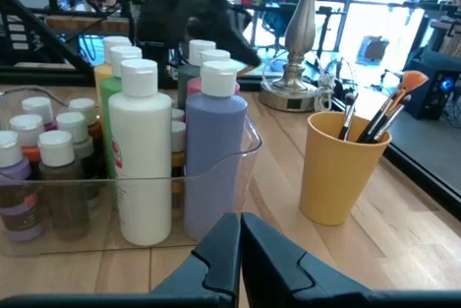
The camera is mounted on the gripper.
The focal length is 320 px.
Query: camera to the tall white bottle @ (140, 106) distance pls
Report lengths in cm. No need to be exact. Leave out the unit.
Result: 23
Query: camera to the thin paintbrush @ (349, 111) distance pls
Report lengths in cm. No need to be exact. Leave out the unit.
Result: 34
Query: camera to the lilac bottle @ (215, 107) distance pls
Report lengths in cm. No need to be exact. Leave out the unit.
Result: 24
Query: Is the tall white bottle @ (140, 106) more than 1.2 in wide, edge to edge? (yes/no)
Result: yes
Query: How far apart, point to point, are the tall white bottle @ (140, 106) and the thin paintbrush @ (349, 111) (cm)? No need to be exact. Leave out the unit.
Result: 23
